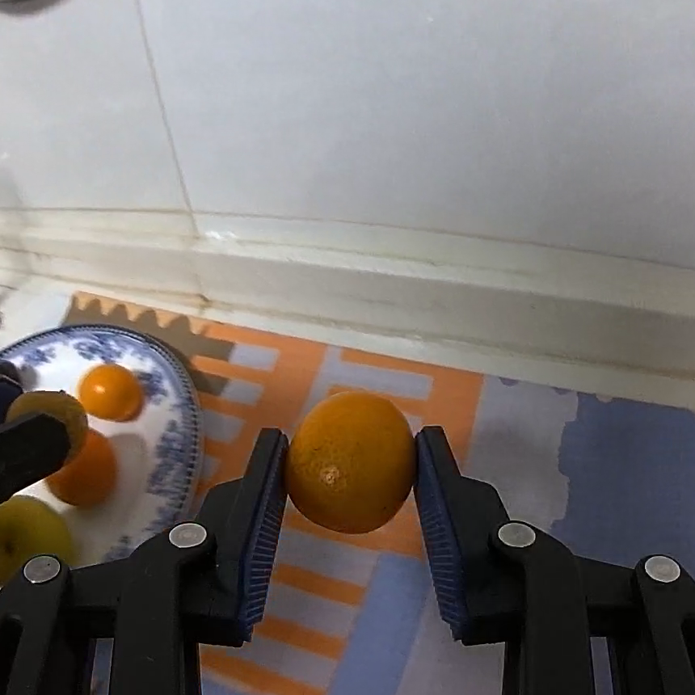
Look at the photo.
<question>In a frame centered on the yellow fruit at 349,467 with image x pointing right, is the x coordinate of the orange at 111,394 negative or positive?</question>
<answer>negative</answer>
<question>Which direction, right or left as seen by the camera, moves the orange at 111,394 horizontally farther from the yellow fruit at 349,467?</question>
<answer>left</answer>
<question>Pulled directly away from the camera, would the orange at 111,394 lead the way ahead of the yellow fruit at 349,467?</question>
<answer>yes</answer>
